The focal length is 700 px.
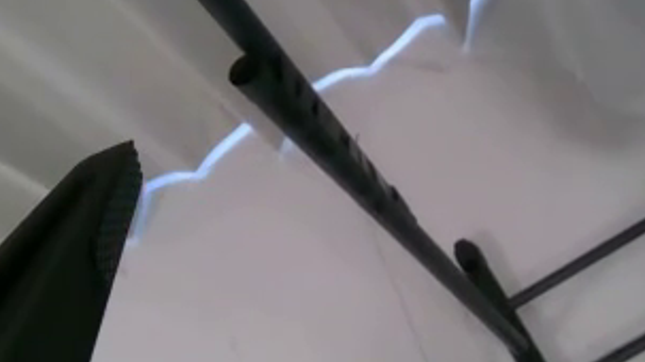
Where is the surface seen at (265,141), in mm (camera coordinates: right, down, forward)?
(-116, -80, 1420)

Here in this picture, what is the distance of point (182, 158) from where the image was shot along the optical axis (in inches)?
56.93

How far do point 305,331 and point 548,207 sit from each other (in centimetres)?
44.9

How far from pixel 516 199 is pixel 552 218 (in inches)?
2.69

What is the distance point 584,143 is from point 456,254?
0.276m

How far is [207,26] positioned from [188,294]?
50.5cm

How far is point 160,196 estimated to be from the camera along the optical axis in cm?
148.3

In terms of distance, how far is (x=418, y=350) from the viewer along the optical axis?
3.531 ft

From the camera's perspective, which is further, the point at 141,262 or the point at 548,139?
the point at 141,262

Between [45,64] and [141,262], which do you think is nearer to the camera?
[45,64]

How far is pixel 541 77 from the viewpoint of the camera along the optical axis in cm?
119.9

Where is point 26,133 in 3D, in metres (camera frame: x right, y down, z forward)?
(-0.519, -0.084, 1.234)

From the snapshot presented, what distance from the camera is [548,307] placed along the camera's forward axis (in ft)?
3.323

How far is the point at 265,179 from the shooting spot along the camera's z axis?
137.9 centimetres

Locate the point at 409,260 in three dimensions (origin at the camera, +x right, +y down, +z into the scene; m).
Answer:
(0.145, 0.133, 1.151)

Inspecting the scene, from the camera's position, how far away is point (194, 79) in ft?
4.088

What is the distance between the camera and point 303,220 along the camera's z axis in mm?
1290

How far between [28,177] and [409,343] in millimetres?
743

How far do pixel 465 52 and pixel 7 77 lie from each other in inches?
31.65

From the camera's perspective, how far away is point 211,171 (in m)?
1.455
